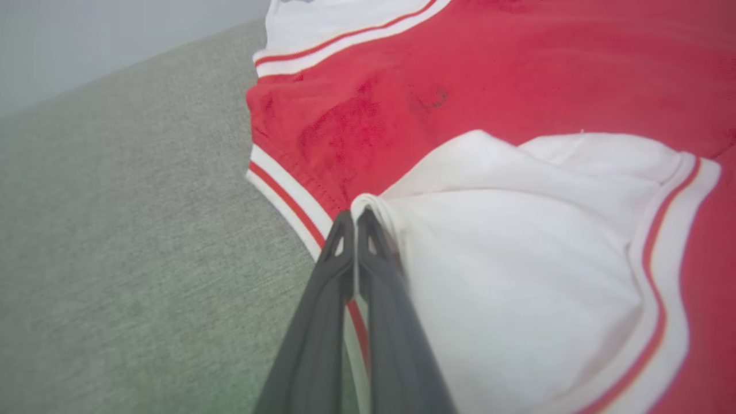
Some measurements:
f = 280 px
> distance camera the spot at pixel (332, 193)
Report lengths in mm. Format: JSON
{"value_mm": 125}
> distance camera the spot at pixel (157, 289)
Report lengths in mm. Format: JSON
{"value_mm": 114}
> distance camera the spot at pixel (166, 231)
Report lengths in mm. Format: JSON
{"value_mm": 127}
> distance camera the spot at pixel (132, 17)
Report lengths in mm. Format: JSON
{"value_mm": 314}
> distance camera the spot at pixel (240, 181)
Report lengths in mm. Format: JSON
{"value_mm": 138}
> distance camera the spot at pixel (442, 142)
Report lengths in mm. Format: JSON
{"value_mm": 140}
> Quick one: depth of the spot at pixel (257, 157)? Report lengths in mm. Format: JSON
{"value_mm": 131}
